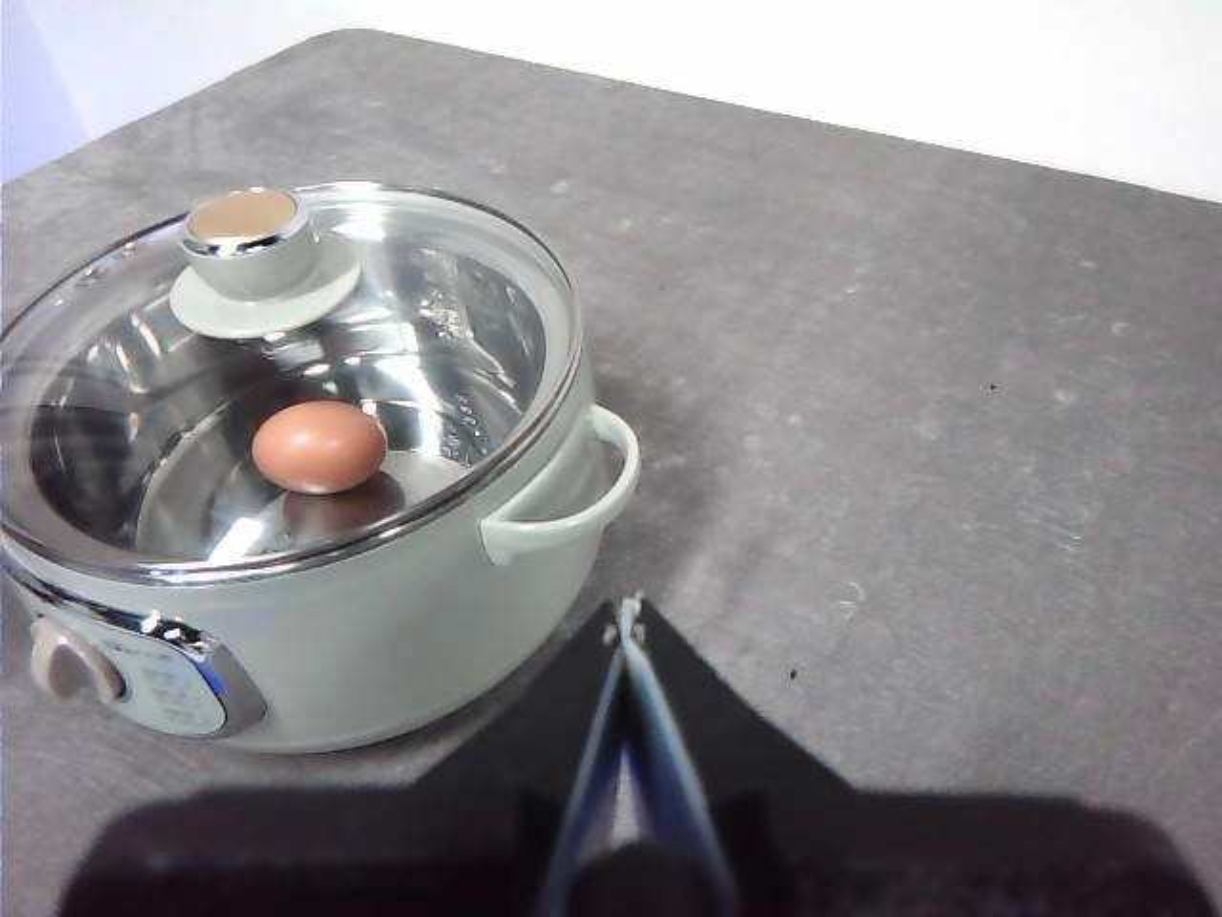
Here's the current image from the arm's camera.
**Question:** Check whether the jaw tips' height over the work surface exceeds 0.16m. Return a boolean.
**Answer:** True.

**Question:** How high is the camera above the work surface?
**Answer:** Around 0.35m.

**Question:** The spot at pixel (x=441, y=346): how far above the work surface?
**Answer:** Around 0.08m.

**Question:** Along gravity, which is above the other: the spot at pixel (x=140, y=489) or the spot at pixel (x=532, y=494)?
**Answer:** The spot at pixel (x=532, y=494).

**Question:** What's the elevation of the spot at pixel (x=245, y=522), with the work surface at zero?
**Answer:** Around 0.04m.

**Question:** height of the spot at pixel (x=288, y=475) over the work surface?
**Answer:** Around 0.07m.

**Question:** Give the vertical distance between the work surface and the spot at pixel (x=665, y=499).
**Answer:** Around 0.00m.

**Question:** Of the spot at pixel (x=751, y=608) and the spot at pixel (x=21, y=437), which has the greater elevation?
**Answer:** The spot at pixel (x=21, y=437).

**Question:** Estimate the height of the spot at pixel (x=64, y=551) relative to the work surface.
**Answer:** Around 0.13m.

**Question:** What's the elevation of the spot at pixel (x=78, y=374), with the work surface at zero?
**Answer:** Around 0.12m.

